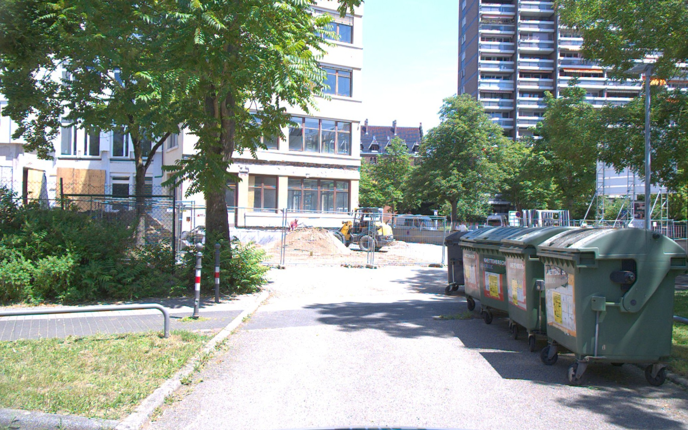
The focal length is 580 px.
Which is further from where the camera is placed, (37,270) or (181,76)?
(37,270)

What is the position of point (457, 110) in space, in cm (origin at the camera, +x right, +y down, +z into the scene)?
(982, -878, 5288)

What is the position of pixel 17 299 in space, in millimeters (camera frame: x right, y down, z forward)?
(-5713, 1433, 9945)

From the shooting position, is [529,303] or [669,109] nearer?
[529,303]

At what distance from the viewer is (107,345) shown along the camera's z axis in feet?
21.5

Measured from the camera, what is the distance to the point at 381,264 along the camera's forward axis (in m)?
23.5

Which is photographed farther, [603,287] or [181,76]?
[181,76]

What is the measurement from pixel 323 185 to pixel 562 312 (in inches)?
1704

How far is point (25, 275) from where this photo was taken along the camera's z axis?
9749mm

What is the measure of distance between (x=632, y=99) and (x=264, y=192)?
3158 centimetres

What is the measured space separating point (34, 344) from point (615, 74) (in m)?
16.9

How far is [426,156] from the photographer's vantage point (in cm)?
5293

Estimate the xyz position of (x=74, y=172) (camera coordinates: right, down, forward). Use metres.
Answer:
(-20.25, -2.71, 42.61)

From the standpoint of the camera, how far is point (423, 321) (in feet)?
30.7

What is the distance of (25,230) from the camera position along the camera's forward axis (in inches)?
424

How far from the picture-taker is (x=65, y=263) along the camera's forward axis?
996 centimetres

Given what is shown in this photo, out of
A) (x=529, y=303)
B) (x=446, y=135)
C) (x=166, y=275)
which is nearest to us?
(x=529, y=303)

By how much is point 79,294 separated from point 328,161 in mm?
32943

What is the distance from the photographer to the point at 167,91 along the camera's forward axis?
30.2 ft

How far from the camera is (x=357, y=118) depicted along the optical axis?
4374cm

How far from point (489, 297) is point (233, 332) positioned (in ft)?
12.9

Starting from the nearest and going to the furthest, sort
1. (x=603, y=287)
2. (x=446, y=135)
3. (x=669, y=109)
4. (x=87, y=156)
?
(x=603, y=287) < (x=669, y=109) < (x=87, y=156) < (x=446, y=135)

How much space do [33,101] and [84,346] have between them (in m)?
6.49
